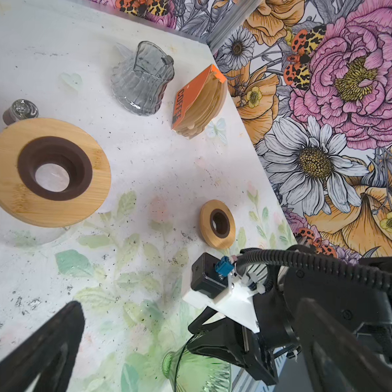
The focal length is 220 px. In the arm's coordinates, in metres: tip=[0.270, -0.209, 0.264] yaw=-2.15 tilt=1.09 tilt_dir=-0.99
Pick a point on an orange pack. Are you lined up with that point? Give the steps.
Orange pack: pixel (199, 101)
Where the gripper would land if lowered straight down: (61, 314)
Error right in the image ≈ 0.162 m
Error up in the image ≈ 0.379 m
Image right, in the arm's axes = (cos(yaw), sin(yaw)) = (cos(-2.15), sin(-2.15)) = (-0.547, -0.837)
Image up, in the arm's axes = (-sin(yaw), cos(yaw)) = (0.837, -0.547)
Move = error right × image right + error up × image up = 0.162 × (-0.547, -0.837) + 0.379 × (0.837, -0.547) = (0.229, -0.343) m
Goal = tip + move = (0.270, -0.209) + (0.229, -0.343) = (0.499, -0.552) m
Length of the move = √(0.229² + (-0.343)²) = 0.412 m
Lined up (within 0.02 m)? 0.412 ≥ 0.02, so no
